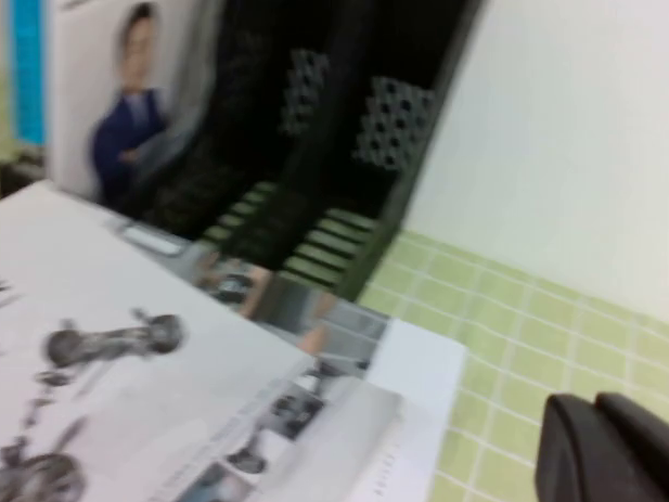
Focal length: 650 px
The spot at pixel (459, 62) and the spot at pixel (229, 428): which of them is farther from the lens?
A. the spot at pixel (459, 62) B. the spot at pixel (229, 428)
A.
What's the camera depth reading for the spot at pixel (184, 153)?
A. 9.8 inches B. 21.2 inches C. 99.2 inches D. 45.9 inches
B.
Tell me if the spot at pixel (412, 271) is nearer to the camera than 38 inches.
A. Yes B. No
A.
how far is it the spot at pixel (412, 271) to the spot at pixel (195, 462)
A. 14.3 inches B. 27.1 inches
A.
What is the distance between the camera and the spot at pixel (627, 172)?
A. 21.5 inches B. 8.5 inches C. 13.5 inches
A.
